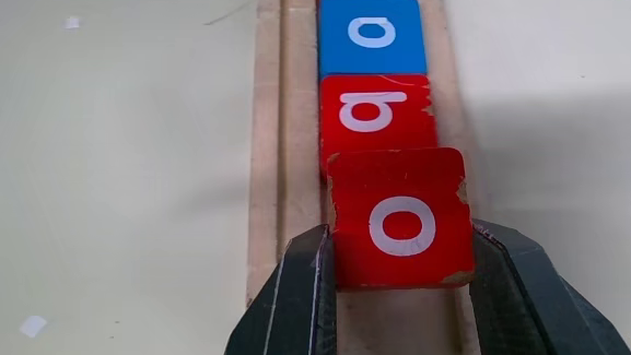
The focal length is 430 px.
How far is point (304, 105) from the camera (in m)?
0.124
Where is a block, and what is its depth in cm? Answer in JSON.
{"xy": [401, 227], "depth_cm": 9.2}
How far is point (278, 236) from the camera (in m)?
0.109
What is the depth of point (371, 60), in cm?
12.4
